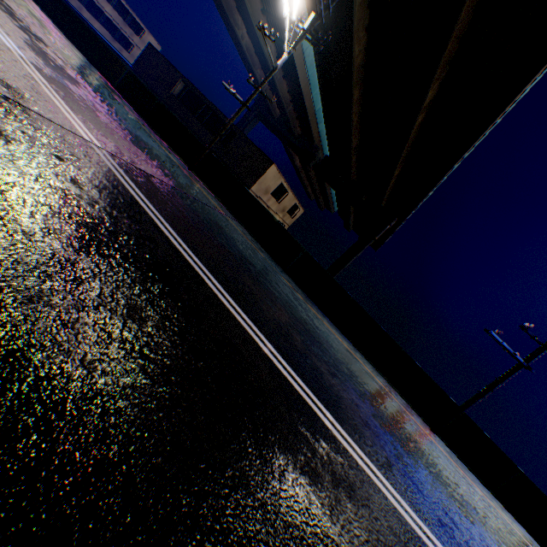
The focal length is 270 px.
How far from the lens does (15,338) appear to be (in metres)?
1.70

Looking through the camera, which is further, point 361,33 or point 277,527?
point 361,33

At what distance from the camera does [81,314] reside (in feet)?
7.23

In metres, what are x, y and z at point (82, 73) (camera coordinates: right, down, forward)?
(-7.63, -8.01, 10.93)

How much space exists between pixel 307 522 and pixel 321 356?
4259 mm

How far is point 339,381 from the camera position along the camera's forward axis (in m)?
6.13

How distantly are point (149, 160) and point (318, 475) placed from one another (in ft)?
29.2

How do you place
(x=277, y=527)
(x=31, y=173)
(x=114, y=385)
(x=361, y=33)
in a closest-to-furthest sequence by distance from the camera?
(x=114, y=385)
(x=277, y=527)
(x=31, y=173)
(x=361, y=33)

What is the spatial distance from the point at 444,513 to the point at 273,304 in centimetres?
508

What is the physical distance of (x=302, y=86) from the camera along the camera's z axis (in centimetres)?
3347

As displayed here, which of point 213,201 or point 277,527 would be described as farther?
point 213,201

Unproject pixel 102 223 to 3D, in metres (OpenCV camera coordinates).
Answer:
(-2.18, -0.64, 3.48)

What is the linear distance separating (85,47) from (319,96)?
29731 millimetres

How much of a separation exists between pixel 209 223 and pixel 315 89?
3639 centimetres

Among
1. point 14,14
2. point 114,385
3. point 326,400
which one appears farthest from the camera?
point 14,14

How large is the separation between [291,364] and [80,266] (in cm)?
343

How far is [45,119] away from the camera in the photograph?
4621 mm

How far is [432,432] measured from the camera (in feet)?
32.9

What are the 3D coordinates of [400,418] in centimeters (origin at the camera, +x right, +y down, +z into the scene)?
(368, 420, 794)

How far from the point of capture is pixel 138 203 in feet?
16.3

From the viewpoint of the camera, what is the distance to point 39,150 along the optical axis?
3.66m

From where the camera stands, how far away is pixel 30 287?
2031 mm

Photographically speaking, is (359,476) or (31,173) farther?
(359,476)
